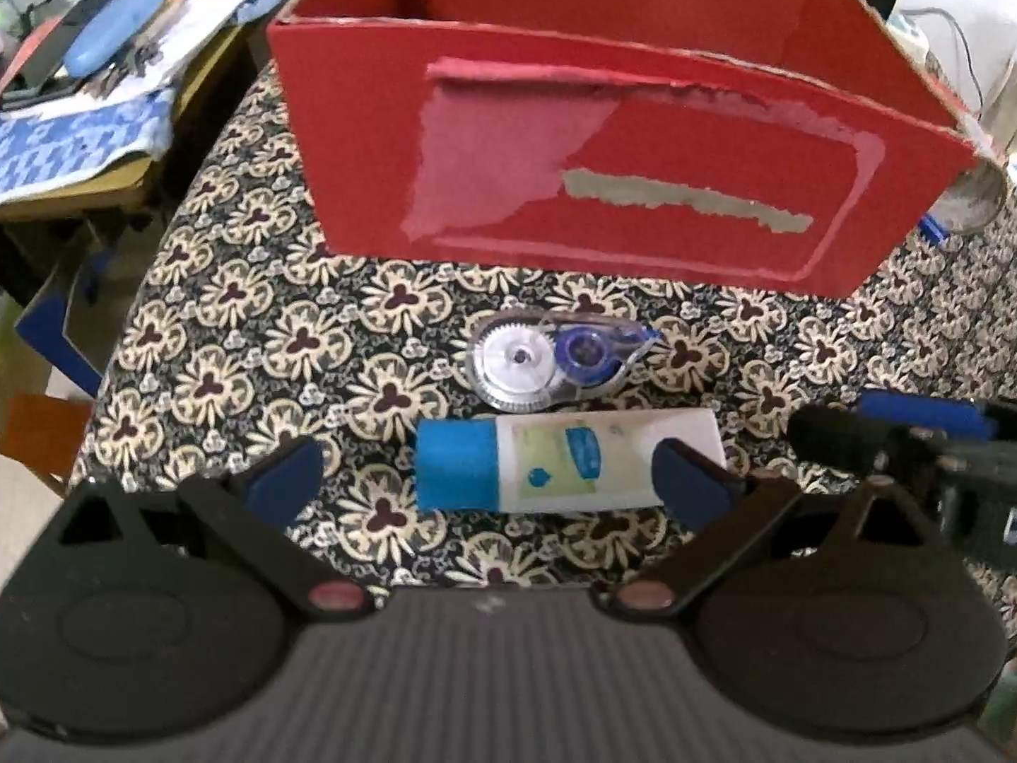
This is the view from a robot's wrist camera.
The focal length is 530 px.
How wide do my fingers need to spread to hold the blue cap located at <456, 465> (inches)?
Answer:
1.2 in
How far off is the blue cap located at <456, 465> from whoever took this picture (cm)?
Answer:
18.5 cm
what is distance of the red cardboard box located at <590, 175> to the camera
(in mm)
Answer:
200 mm
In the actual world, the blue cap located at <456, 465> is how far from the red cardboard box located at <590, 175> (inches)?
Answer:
4.8 in
